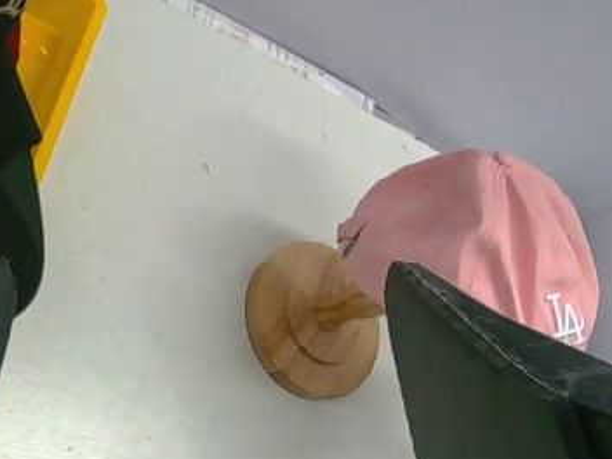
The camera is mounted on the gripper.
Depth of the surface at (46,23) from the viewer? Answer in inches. about 23.2 inches
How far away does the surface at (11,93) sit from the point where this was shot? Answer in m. about 0.459 meters
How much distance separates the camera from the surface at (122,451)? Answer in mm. about 536 millimeters
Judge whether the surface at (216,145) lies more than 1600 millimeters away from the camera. nope
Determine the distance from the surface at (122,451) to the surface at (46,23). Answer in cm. about 37.9 centimeters
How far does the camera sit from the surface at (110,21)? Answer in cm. about 65.1 centimeters
